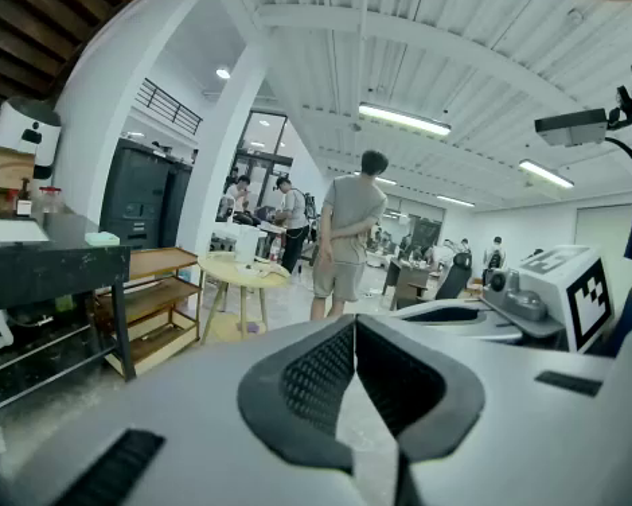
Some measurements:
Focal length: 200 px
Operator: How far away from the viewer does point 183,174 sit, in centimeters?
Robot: Around 160.4 cm.
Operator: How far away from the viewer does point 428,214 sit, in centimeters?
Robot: Around 321.1 cm.
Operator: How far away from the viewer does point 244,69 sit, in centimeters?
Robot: Around 120.9 cm.
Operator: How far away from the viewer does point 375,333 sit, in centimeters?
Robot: Around 9.3 cm.
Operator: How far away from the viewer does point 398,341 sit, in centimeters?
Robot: Around 8.1 cm.
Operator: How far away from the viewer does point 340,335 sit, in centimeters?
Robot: Around 10.0 cm.
